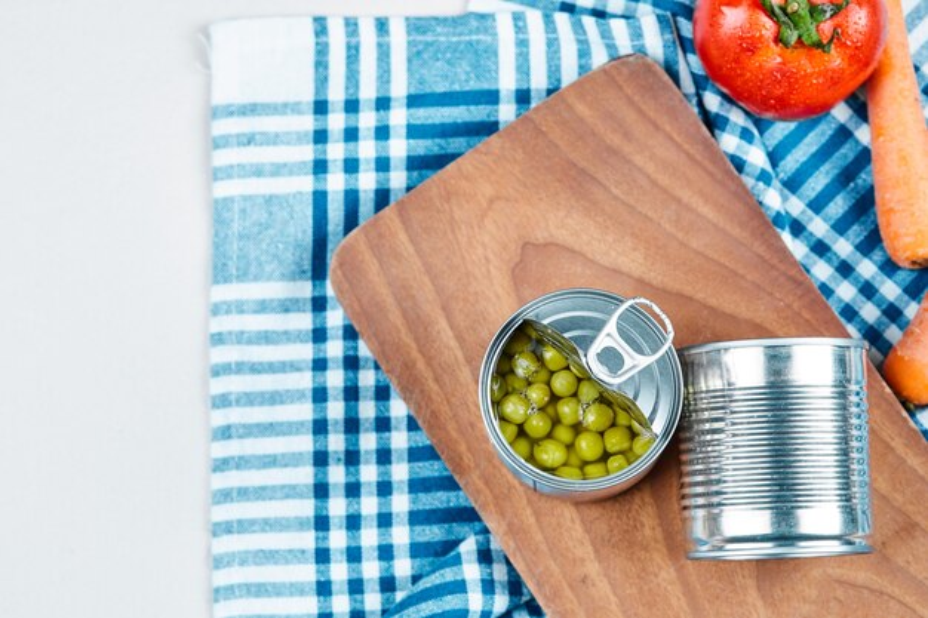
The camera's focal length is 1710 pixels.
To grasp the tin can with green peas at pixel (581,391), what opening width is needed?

About 7.8 cm

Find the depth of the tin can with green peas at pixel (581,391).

About 66.0 cm

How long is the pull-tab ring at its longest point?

About 3.5 cm

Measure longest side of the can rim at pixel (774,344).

About 6.9 cm

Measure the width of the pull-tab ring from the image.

About 2.1 cm

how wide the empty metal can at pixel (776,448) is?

About 6.9 cm

